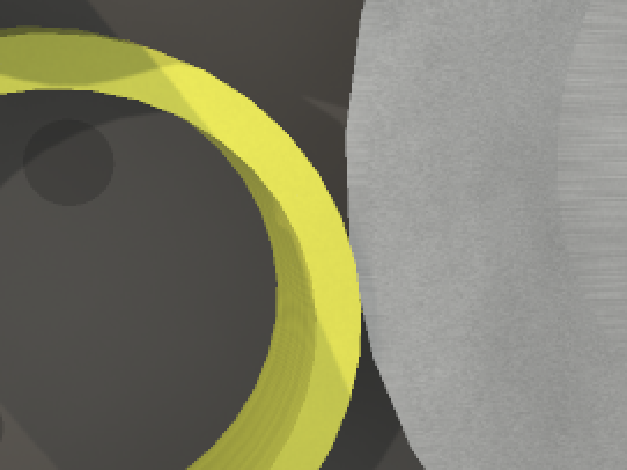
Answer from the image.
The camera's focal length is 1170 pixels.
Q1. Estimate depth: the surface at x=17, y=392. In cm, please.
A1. 20.0 cm.

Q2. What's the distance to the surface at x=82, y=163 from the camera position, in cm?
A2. 19.6 cm.

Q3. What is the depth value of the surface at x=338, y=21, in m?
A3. 0.203 m.

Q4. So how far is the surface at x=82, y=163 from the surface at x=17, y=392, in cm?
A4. 4.0 cm.

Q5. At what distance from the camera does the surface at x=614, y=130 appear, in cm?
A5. 21.8 cm.

